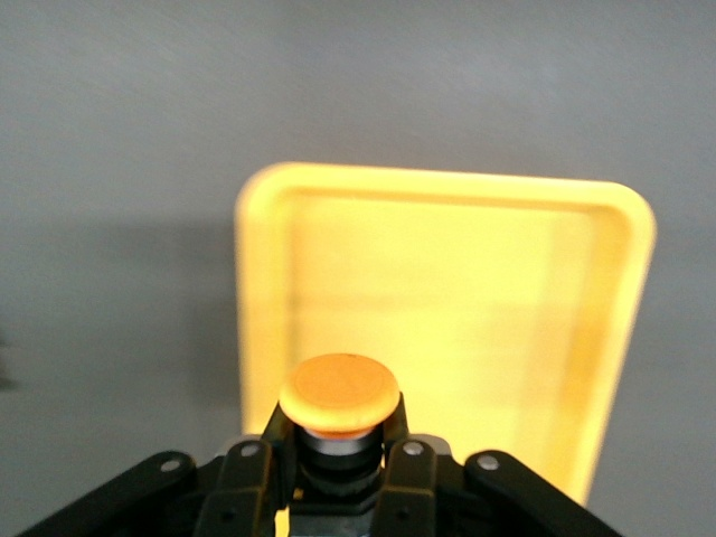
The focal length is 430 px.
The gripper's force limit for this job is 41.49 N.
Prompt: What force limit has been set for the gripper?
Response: 41.49 N

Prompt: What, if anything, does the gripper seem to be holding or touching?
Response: A round orange-yellow cap on a dark base, seemingly between its fingers

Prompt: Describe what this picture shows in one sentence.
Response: A black gripper with an orange-yellow round-topped part between its fingers is seen above a yellow tray with rounded corners on a plain grey surface.

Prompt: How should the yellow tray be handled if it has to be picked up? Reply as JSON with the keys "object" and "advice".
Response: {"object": "yellow tray", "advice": "Grip it by its raised rim, keep it level and avoid squeezing hard enough to bend it."}

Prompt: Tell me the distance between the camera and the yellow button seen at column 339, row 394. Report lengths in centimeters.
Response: The camera is 13.3 cm from the yellow button seen at column 339, row 394.

